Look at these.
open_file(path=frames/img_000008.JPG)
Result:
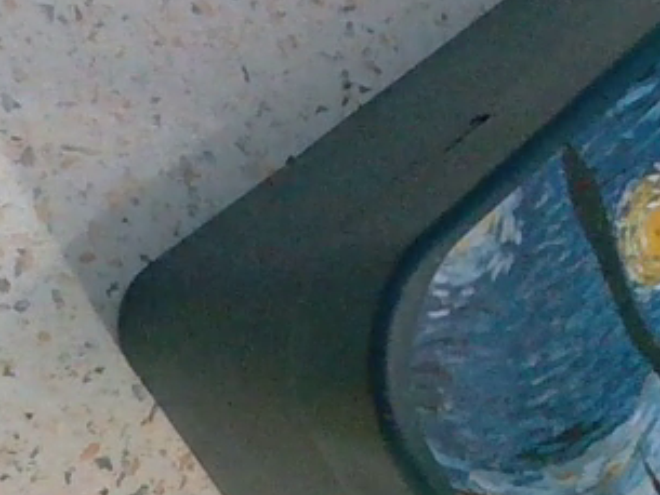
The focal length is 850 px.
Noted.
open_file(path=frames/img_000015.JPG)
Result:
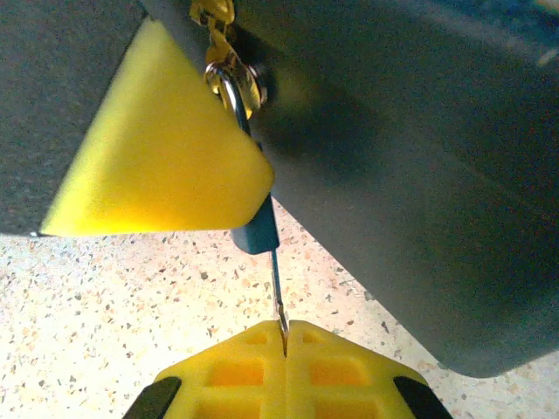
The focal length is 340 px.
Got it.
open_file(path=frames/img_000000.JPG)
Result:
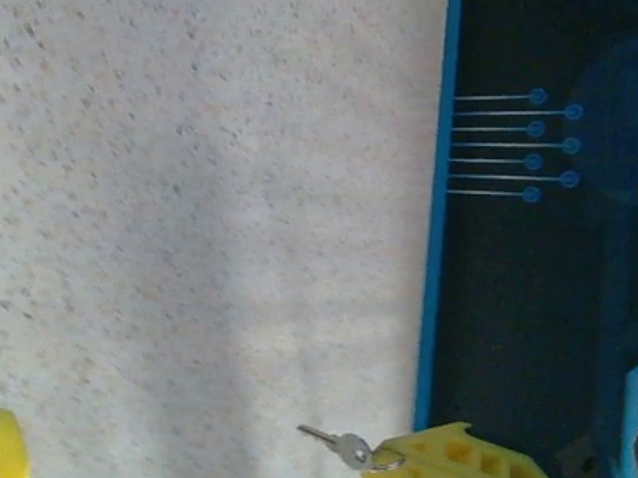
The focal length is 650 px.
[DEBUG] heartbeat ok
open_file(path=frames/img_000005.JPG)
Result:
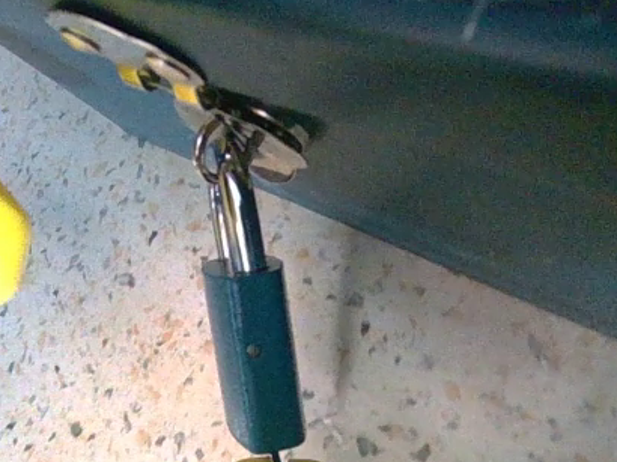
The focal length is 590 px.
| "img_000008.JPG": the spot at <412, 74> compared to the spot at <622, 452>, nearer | The spot at <622, 452>. |
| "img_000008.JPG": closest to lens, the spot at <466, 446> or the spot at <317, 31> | The spot at <466, 446>. |
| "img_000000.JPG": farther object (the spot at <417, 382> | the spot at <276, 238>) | The spot at <417, 382>. |
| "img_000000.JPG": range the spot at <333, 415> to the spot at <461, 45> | 0.469 m. |
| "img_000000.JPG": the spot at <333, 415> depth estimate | 0.529 m. |
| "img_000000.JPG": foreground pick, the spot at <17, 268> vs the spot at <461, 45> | The spot at <17, 268>. |
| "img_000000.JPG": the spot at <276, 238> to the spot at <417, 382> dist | 0.326 m. |
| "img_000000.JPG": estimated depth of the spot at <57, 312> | 0.289 m. |
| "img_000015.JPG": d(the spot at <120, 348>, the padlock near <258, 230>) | 0.112 m. |
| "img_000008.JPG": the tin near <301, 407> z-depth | 0.086 m. |
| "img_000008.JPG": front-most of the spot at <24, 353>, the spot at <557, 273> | The spot at <557, 273>. |
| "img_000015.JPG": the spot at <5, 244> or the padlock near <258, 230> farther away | The spot at <5, 244>. |
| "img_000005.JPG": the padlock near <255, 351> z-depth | 0.078 m. |
